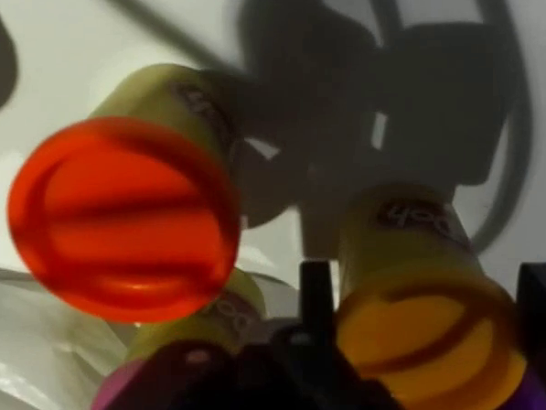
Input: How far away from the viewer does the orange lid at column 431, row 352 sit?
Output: 161mm
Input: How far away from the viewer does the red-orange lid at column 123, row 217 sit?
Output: 152mm
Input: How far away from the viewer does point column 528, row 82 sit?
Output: 183mm
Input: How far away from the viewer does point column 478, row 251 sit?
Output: 214mm
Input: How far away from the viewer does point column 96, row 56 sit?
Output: 188mm
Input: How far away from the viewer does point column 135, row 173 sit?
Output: 146mm
